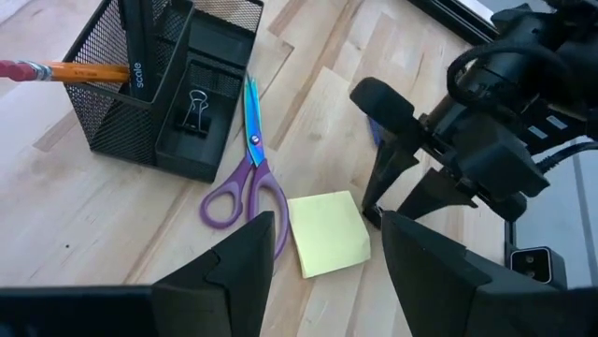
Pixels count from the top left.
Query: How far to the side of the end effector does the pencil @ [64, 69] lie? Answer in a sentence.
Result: Measured sideways from the fingers, the position of the pencil @ [64, 69] is 5.7 inches left.
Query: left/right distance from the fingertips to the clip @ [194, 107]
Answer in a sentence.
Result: Measured left/right from the fingertips, the clip @ [194, 107] sits 4.6 inches left.
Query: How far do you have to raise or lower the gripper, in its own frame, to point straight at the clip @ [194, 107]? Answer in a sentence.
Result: In the wrist view, the vertical jog that puts the tool tip in line with the clip @ [194, 107] is 0.5 inches up.
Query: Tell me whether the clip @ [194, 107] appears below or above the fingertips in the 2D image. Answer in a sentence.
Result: In the 2D image, the clip @ [194, 107] is above the fingertips.
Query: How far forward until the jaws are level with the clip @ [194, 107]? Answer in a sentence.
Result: Looking down the gripper's axis, the fingertips are behind the clip @ [194, 107] by 8.2 inches.
